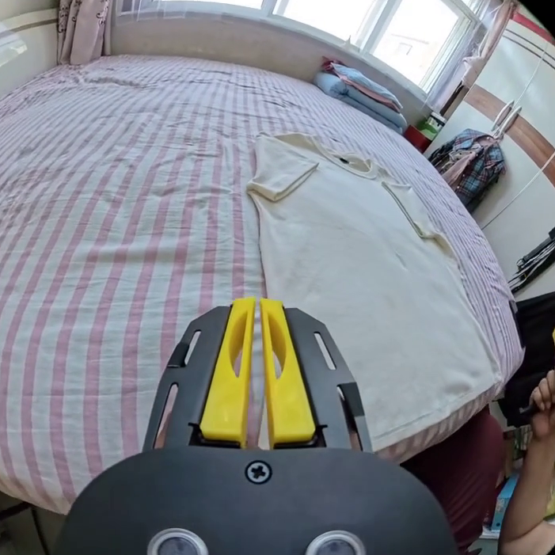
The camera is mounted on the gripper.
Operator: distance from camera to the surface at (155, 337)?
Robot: 9.8 inches
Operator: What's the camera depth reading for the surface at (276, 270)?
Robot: 14.7 inches
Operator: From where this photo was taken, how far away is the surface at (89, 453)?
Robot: 5.4 inches
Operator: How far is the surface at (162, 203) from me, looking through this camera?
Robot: 14.8 inches
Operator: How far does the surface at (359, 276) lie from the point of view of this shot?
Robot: 17.1 inches
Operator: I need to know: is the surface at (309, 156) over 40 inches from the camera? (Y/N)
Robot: N
